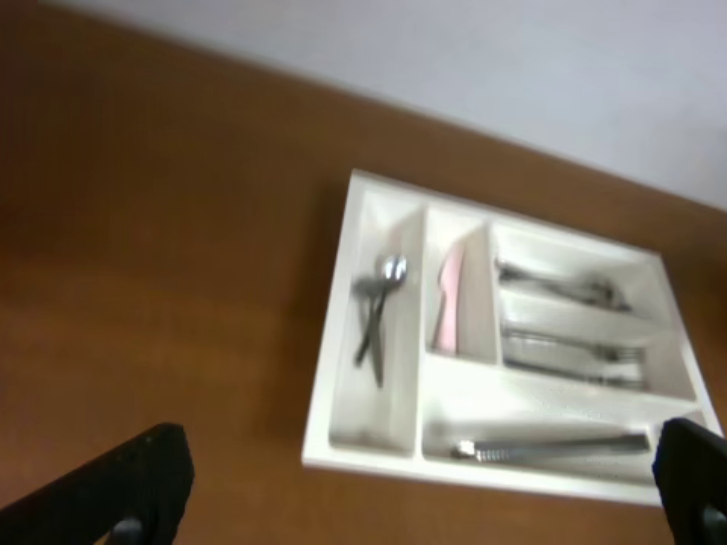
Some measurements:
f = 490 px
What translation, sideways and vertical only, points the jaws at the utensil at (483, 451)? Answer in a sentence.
0.053 m right and 0.284 m down should do it.

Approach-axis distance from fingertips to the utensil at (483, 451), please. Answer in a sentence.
It's 0.273 m.

